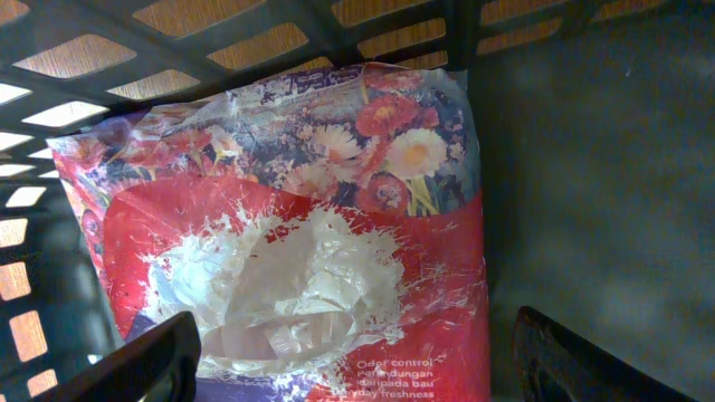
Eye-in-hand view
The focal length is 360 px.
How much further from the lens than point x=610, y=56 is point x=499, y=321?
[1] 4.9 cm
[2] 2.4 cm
[2]
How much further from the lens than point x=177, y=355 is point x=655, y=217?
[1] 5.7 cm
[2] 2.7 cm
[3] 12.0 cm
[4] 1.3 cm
[1]
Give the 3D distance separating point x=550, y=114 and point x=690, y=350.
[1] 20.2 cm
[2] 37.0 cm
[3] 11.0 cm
[3]
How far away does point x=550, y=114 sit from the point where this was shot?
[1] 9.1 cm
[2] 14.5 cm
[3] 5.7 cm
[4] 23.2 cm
[2]
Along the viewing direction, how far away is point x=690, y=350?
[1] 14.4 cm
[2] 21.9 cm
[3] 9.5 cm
[1]
